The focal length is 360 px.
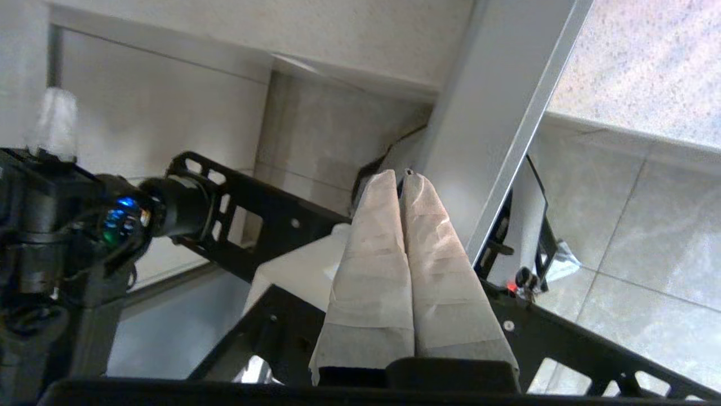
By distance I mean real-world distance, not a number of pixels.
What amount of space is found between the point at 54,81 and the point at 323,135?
77.3 centimetres

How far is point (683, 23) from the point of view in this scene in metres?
0.304

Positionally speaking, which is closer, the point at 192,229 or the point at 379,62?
the point at 379,62

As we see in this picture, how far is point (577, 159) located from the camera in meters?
0.955

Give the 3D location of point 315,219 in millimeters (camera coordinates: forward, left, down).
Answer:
(514, 69, 21)

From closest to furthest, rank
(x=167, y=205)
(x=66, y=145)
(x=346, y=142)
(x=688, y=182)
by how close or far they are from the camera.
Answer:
(x=66, y=145), (x=167, y=205), (x=688, y=182), (x=346, y=142)

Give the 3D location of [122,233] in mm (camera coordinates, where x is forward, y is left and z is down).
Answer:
(420, 283, 34)

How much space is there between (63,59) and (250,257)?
50.9 cm

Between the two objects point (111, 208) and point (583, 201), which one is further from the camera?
point (583, 201)

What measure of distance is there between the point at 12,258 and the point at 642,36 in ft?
2.036

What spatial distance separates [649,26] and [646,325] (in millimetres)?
974

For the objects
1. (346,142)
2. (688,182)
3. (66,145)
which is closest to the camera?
(66,145)

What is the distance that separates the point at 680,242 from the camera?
90.2 centimetres

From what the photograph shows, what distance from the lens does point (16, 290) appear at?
0.362 m

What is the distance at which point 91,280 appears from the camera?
0.404 meters

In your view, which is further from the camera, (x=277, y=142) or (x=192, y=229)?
(x=277, y=142)

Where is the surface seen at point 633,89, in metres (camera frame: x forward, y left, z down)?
(0.323, -0.241, -0.103)

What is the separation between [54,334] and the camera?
1.316 ft

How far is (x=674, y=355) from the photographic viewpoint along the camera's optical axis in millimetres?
969

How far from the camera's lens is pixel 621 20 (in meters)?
0.317

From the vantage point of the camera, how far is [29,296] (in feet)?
1.232

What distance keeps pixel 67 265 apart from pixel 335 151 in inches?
37.99

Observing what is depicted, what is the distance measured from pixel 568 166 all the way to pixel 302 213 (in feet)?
2.573
